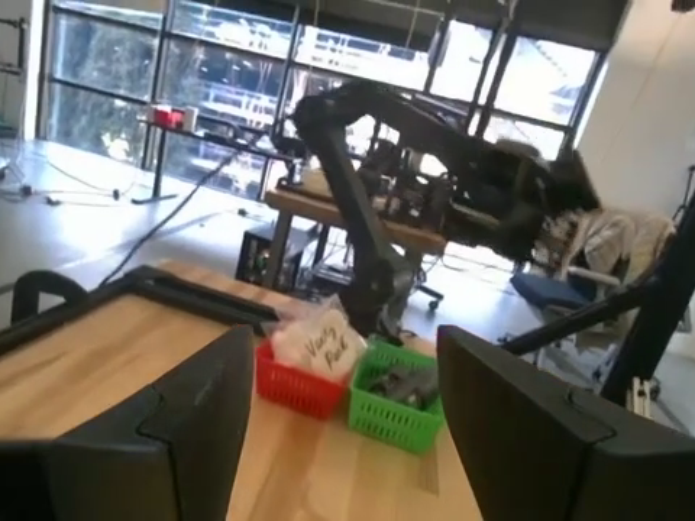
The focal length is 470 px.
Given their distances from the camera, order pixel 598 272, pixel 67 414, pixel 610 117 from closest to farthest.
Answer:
pixel 67 414, pixel 598 272, pixel 610 117

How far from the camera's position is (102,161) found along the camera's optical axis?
493.4cm

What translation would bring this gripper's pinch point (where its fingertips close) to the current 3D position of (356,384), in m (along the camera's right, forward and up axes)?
(0.009, 0.472, -0.133)

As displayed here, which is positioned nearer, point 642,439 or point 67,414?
point 642,439

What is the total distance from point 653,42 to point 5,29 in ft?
17.841

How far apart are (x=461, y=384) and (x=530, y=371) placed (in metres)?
0.015

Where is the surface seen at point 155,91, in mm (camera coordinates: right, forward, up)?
(-2003, 4739, 1759)

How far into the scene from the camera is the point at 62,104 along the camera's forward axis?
4.867 m

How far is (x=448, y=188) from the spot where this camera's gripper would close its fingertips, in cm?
42.2

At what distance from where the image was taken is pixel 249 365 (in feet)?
0.314

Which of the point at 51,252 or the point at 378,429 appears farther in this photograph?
the point at 51,252

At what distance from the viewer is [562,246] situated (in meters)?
0.474

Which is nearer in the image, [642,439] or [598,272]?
[642,439]

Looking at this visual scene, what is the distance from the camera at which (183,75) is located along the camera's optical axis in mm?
4684

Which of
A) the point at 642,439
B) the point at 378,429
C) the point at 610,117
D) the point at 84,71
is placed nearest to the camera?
the point at 642,439

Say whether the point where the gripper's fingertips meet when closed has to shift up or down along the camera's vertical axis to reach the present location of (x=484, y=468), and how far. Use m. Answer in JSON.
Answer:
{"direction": "down", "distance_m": 0.017}

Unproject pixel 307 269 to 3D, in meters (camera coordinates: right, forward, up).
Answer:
(-0.268, 3.074, -0.062)

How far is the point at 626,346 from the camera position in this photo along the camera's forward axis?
0.640 m

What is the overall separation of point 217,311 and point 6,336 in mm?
283

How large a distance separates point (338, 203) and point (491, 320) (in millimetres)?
3244

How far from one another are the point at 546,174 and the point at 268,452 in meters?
0.416

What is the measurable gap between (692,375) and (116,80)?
19.068ft

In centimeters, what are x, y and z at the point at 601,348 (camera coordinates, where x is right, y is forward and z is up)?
(155.0, 298.6, -53.8)

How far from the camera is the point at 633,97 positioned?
4053 millimetres

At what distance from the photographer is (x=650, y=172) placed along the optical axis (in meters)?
4.076

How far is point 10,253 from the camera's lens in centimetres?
270.0

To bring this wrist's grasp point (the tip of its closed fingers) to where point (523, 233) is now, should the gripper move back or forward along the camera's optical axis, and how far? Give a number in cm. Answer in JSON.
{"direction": "forward", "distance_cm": 36.0}
